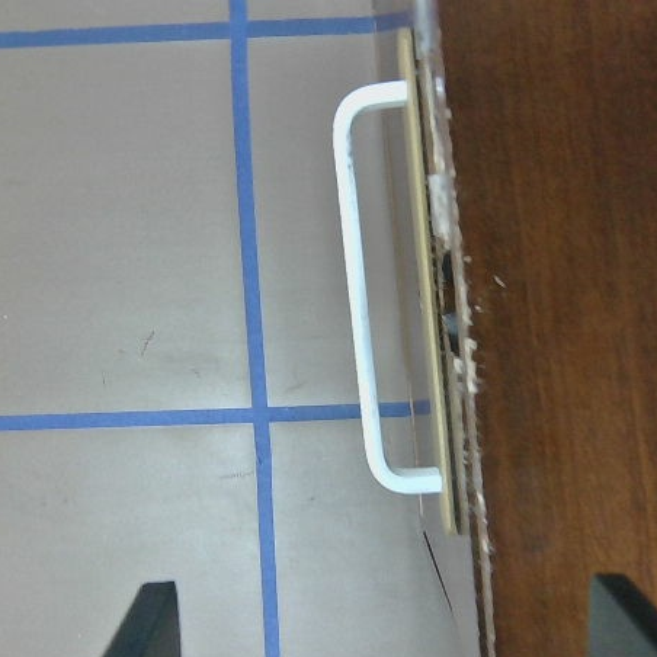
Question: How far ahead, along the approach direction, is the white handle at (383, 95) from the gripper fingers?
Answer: 12.5 cm ahead.

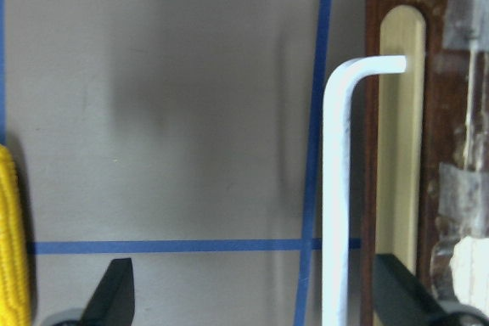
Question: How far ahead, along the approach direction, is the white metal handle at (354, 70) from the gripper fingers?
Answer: 2.1 cm ahead.

